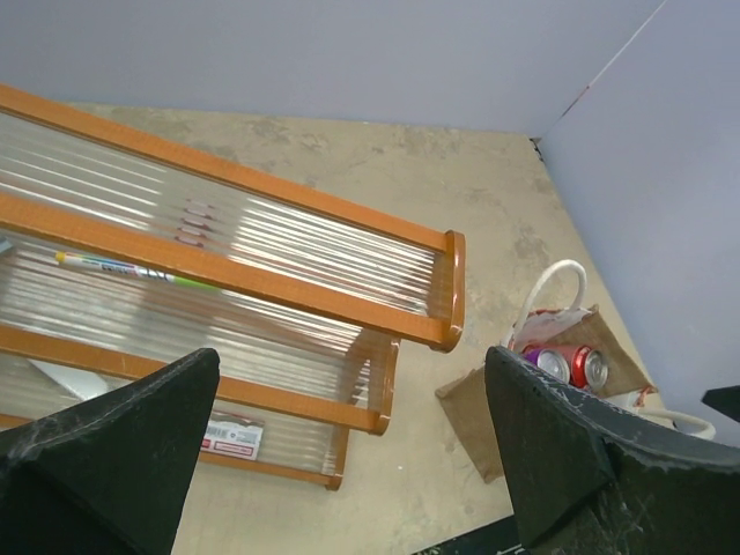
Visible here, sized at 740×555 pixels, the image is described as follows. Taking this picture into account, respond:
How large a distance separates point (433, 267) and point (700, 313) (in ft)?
2.139

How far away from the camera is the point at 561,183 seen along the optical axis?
1020 millimetres

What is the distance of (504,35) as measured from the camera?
30.38 inches

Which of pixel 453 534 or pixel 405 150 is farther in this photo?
pixel 405 150

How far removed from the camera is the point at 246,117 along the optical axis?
2.490 feet

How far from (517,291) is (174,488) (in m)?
0.742

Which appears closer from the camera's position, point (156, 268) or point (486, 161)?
point (156, 268)

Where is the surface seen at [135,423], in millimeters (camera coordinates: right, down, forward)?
(-54, 32, 101)

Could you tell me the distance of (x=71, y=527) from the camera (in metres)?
0.080

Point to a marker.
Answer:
[120, 269]

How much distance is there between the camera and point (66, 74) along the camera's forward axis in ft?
2.050

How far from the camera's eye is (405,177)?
825 millimetres

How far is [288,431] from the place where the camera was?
0.546 m

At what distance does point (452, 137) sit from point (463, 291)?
2.166ft

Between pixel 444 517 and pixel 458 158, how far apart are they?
0.645 meters

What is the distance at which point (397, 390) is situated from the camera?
0.628 m

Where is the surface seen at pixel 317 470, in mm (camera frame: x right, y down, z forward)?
(-69, 223, 530)

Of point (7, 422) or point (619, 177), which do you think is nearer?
point (7, 422)
